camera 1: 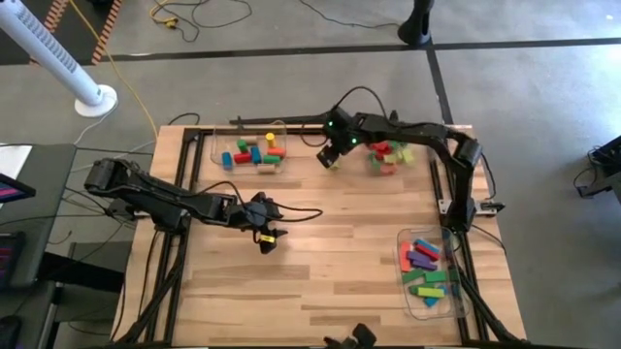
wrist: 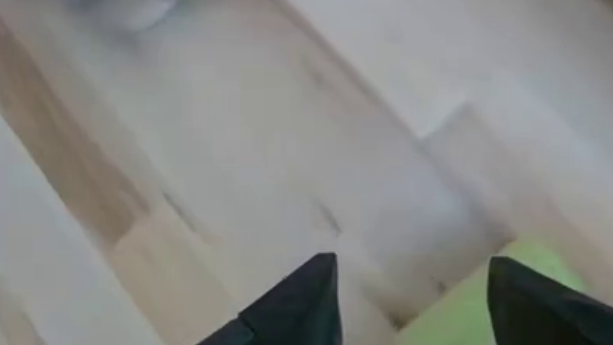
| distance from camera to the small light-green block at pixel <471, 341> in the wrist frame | 15.4cm |
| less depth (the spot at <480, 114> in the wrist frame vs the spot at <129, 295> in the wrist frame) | the spot at <480, 114> in the wrist frame |
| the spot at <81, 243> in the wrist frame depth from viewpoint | 23.1cm |
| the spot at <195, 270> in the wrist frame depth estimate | 21.3cm |
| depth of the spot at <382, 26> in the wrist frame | 20.2cm |
